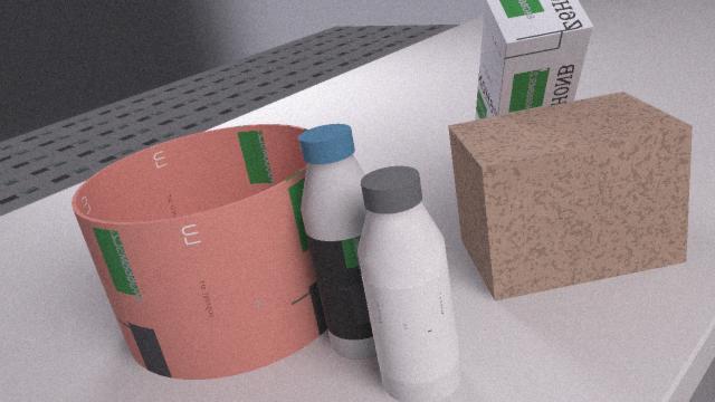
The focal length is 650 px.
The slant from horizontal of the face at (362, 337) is 89 degrees.
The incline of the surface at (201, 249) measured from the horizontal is 90 degrees.
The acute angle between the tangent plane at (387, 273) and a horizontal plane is 90 degrees.
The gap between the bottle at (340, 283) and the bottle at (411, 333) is 1 centimetre.
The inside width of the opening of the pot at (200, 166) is 16 centimetres.
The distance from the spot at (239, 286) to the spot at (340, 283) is 6 centimetres.
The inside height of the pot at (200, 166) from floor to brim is 11 centimetres.
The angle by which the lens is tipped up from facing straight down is 66 degrees.
